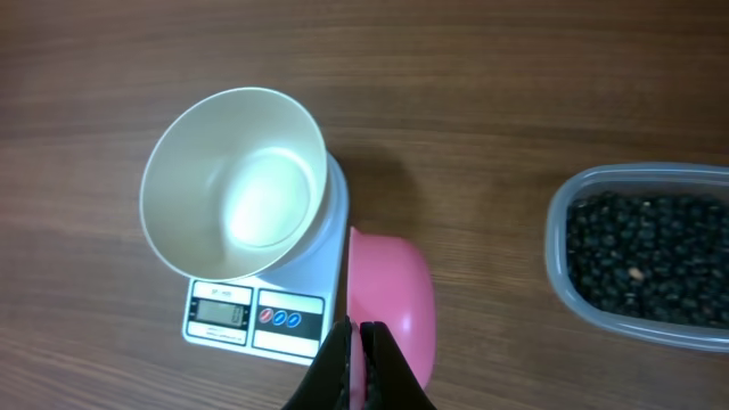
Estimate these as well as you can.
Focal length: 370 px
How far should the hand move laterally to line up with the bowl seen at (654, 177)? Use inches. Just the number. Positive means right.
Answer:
8.2
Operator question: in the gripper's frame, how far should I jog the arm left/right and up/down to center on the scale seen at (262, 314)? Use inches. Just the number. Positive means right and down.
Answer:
(-3.7, 6.6)
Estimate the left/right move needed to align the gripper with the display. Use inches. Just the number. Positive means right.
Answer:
-5.3
